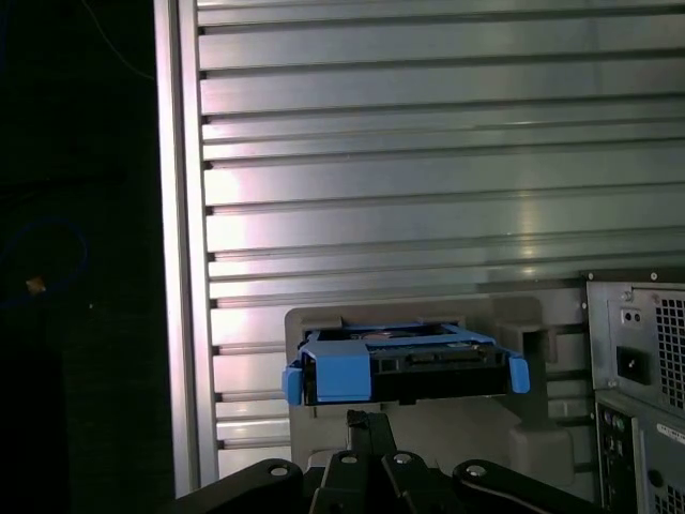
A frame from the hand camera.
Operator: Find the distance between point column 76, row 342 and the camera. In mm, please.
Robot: It's 1157 millimetres away.
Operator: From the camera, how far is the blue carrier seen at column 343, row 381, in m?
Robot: I'd say 0.201 metres.
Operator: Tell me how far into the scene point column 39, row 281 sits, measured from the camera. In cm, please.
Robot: Its depth is about 116.0 centimetres.
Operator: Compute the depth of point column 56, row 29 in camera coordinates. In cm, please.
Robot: The depth is 119.3 centimetres.
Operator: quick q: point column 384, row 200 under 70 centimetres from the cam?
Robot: yes
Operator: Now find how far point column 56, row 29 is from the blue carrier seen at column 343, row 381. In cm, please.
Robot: They're about 147.2 centimetres apart.
